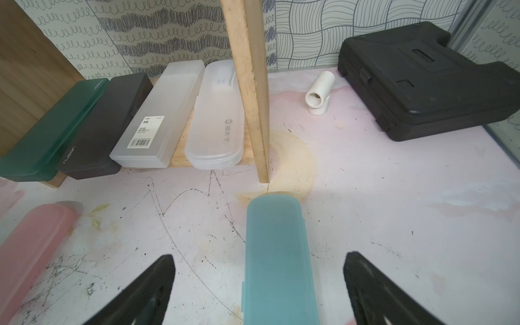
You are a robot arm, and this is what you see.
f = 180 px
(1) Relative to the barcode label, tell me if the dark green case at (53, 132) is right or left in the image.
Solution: left
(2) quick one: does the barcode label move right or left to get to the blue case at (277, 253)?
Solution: right
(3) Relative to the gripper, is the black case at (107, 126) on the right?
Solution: no
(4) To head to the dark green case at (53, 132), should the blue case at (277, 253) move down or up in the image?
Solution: up
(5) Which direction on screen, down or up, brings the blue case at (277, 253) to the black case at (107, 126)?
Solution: up
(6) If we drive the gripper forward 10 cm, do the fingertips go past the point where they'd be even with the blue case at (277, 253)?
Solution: yes
